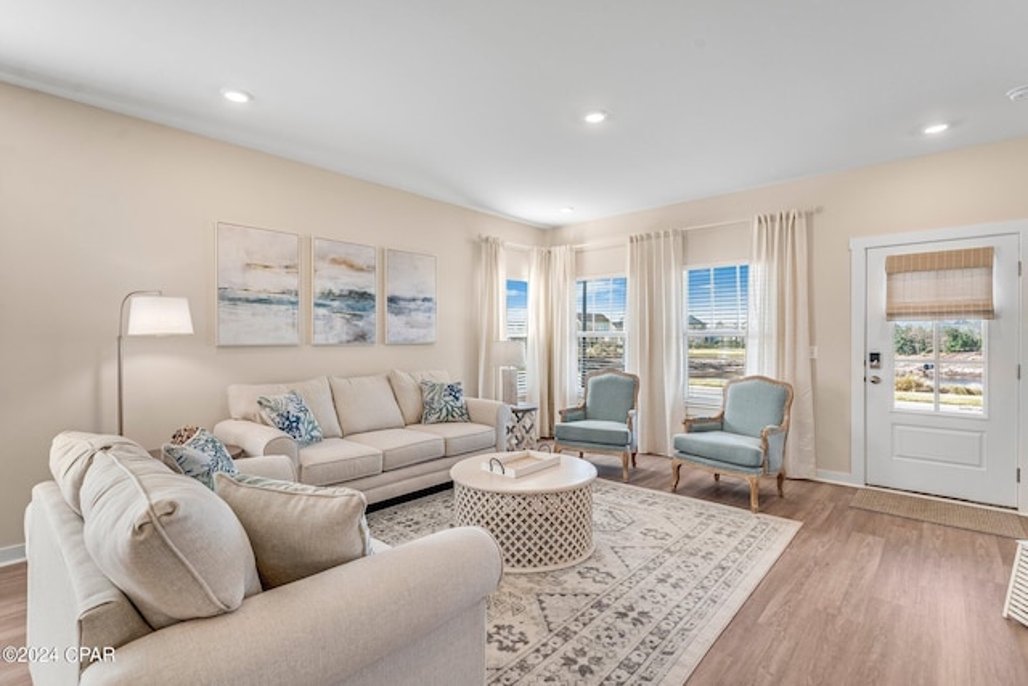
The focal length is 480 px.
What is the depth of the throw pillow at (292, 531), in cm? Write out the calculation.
Edges: (217, 494), (363, 494)
Real span ≈ 37.7 cm
Span in pixels = 363 - 217 = 146 px
Distance = focal length * real span / span in pixels = 480 * 37.7 / 146 = 123.9 cm
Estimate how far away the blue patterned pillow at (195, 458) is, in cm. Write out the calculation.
Edges: (182, 429), (234, 475)
Real span ≈ 25.5 cm
Span in pixels = sqrt((234 - 182)^2 + (475 - 429)^2) = 69 px
Distance = focal length * real span / span in pixels = 480 * 25.5 / 69 = 177.4 cm
